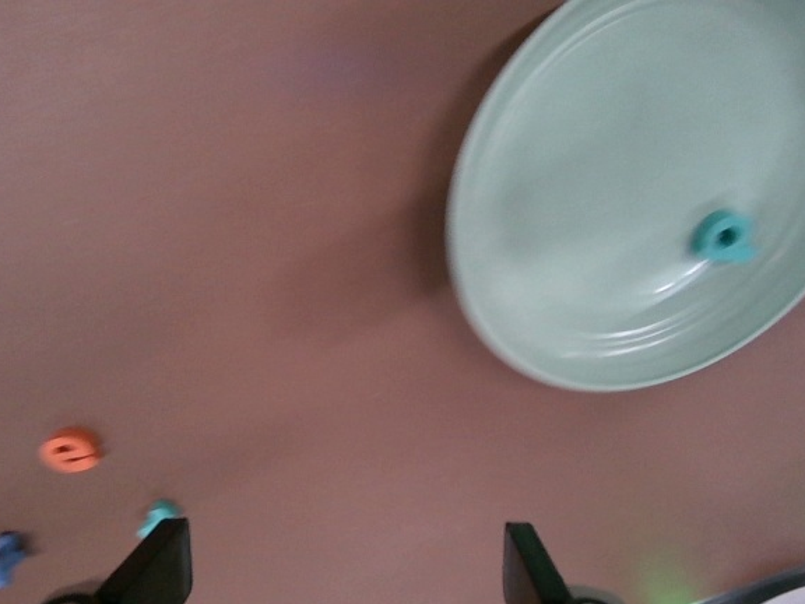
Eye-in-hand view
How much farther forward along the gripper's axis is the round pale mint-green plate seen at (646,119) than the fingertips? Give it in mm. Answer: roughly 87 millimeters
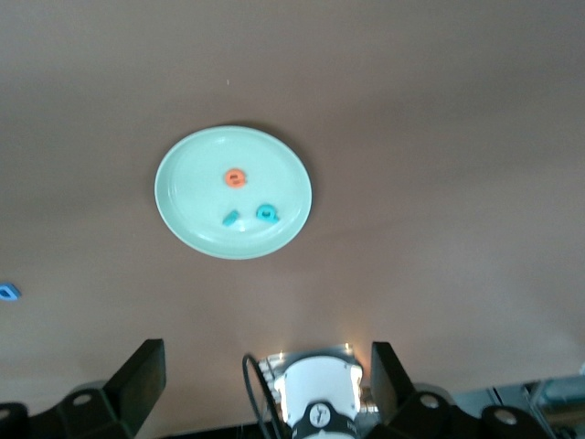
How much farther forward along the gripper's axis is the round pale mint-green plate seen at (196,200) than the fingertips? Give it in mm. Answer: roughly 316 millimeters
